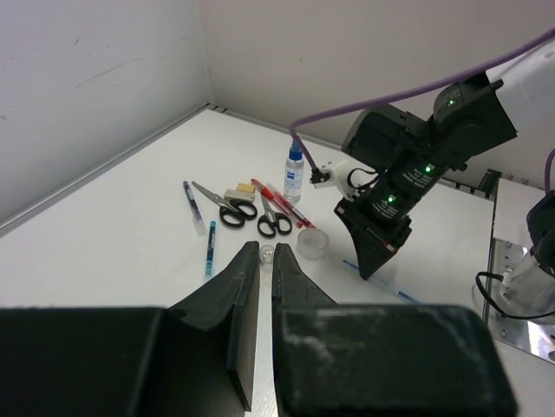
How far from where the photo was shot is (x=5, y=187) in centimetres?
57.3

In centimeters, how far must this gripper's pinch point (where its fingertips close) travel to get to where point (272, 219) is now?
43.8

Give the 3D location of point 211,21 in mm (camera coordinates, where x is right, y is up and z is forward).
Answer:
(-167, 465, 816)

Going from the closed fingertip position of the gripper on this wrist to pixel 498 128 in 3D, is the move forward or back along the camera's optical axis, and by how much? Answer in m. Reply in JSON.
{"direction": "forward", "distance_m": 0.174}

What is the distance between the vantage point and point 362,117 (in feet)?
1.235

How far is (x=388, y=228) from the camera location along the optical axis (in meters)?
0.443

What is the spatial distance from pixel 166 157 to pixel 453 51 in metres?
0.599

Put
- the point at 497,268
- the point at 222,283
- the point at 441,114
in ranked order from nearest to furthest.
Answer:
the point at 222,283
the point at 441,114
the point at 497,268

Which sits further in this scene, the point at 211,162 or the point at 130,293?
the point at 211,162

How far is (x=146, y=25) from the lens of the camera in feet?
2.320

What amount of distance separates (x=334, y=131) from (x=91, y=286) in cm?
62.8

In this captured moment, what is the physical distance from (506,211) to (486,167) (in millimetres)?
135

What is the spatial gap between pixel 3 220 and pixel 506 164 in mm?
971

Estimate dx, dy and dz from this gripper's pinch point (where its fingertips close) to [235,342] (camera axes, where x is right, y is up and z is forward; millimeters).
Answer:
(-4, -12, -75)

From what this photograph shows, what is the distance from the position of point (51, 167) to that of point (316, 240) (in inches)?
20.18

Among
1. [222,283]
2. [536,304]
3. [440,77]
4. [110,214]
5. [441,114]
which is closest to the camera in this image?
[222,283]

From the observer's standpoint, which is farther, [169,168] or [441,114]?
[169,168]

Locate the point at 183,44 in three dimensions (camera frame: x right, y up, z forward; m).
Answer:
(-0.233, 0.406, 0.812)

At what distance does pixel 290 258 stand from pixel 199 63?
88.9 cm

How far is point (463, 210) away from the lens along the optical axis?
0.636m

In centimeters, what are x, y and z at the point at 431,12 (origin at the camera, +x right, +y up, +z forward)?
(27.5, 36.3, 60.7)

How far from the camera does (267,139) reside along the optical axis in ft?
2.566

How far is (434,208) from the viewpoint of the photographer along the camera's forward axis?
636 mm

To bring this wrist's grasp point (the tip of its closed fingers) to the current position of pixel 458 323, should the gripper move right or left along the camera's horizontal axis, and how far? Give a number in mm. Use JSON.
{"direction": "right", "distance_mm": 24}

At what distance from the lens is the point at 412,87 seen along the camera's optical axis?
697 mm

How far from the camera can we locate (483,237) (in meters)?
0.585

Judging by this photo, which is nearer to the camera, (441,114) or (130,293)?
(441,114)
